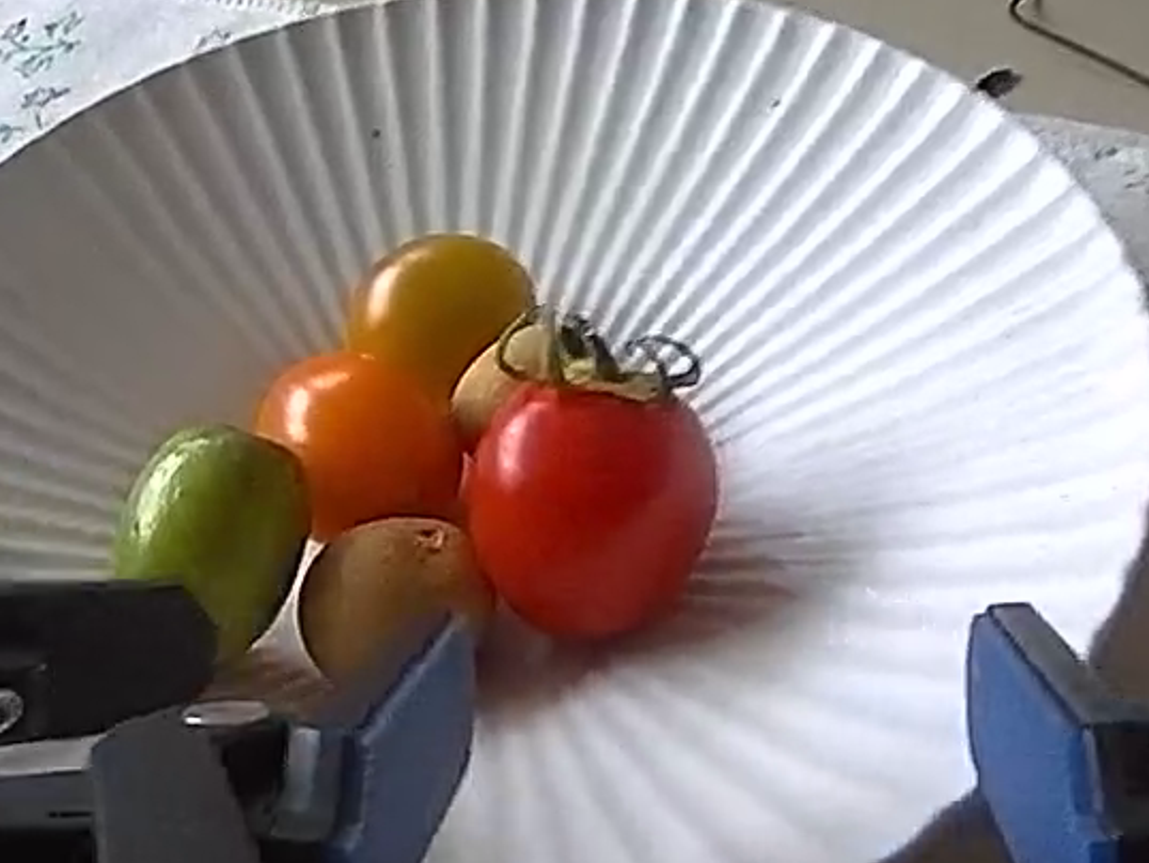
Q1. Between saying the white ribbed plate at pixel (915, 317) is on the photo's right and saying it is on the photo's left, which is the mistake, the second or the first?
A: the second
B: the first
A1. A

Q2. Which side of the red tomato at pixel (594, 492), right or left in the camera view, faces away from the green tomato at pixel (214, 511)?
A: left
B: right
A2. B

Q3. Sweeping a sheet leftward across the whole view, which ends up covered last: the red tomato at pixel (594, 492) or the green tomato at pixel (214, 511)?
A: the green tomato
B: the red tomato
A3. A

